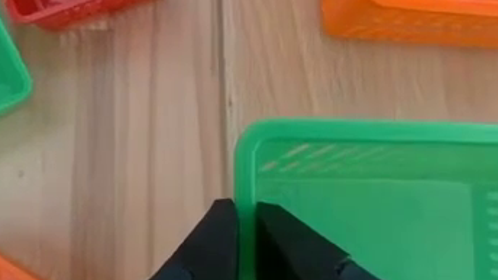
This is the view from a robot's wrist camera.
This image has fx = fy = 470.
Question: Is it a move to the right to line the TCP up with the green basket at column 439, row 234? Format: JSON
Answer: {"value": true}

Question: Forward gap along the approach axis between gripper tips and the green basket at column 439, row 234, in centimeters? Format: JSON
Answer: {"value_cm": 6.2}

